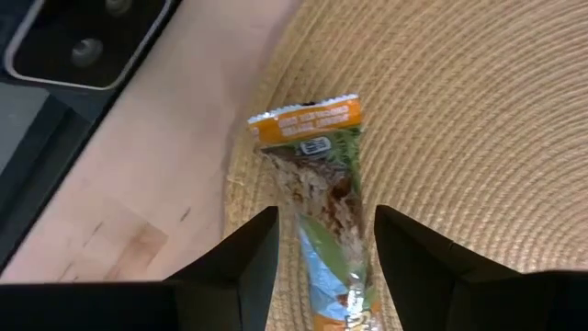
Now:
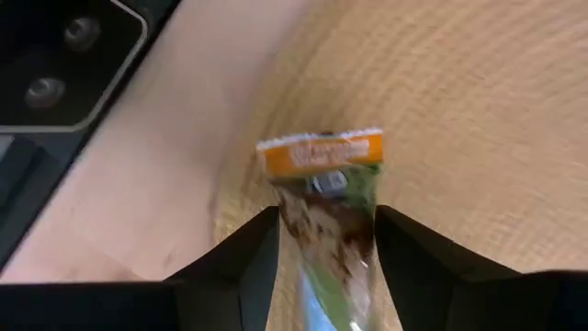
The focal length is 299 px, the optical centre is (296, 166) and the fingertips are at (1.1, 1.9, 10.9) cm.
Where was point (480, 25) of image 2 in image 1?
[469, 1]
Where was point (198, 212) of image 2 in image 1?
[212, 172]
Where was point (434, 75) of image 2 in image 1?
[426, 47]
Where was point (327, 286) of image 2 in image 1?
[322, 237]
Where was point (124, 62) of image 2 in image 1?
[149, 31]
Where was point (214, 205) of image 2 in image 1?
[228, 161]
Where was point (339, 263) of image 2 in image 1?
[331, 216]
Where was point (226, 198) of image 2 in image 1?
[238, 155]
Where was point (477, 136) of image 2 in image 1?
[463, 103]
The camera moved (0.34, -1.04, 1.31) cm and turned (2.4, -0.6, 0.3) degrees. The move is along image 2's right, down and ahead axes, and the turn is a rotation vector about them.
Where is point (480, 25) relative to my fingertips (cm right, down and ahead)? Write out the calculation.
In image 1: (469, 1)
Lens distortion: small, but the point shifts too little to triangulate reliably
Depth ~ 10.5 cm
Right of the camera = (x - centre x) * depth / focal length = (480 - 296) * 10.5 / 299 = 6.5 cm
Down from the camera = (y - centre y) * depth / focal length = (25 - 166) * 10.5 / 299 = -5.0 cm
From the fingertips = (right, down, depth) - fingertips = (6.5, -5.0, 10.5) - (1.1, 1.9, 10.9) = (5.4, -6.9, -0.4) cm
Between the fingers? no
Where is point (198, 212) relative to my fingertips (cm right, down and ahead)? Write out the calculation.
In image 1: (212, 172)
Lens distortion: small
With the camera's turn undone = (212, 172) rotated by (-2.4, 0.6, -0.3) degrees = (215, 185)
Disparity in y = 185 - 212 = -27 px
Pixels from centre = 185 - 166 = 19 px
Depth = (focal length * move down - pixels from centre * move ahead) / disparity = (299 * (-1.04) - 19 * 1.31) / (-27) = (-310.96 - 24.89) / (-27) = -335.85 / (-27) = 12.4 cm
Right of the camera = (x - centre x) * depth / focal length = (198 - 296) * 12.4 / 299 = -4.1 cm
Down from the camera = (y - centre y) * depth / focal length = (212 - 166) * 12.4 / 299 = 1.9 cm
From the fingertips = (right, down, depth) - fingertips = (-4.1, 1.9, 12.4) - (1.1, 1.9, 10.9) = (-5.2, 0.0, 1.5) cm
Between the fingers? no
